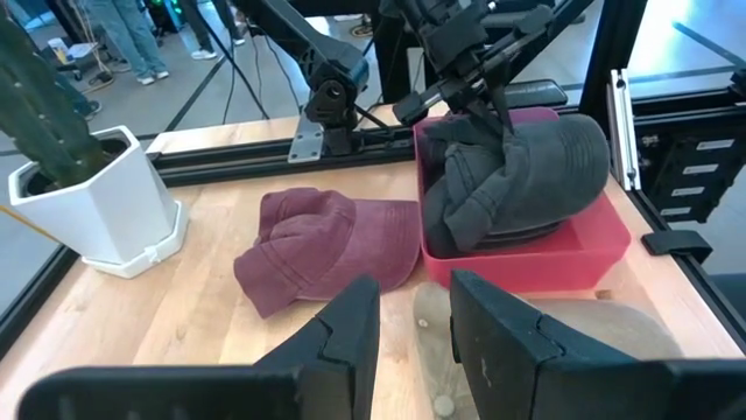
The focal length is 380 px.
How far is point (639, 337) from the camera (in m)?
0.291
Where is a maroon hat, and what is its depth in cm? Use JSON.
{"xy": [332, 238], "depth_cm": 41.1}
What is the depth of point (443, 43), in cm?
37.2
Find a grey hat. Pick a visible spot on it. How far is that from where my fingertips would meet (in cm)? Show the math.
Where the fingertips would meet: pixel (411, 280), depth ≈ 11.0 cm
Grey hat: pixel (519, 181), depth ≈ 37.8 cm
Ahead = object depth − fingertip depth = 37.8 − 11.0 = 26.8 cm
Right of the fingertips ≈ 13.3 cm
Down from the fingertips ≈ -5.2 cm
Straight-line distance = √(ahead² + right² + down²) = √(26.8² + 13.3² + (-5.2)²) = 30.4 cm
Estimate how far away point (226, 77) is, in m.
3.267
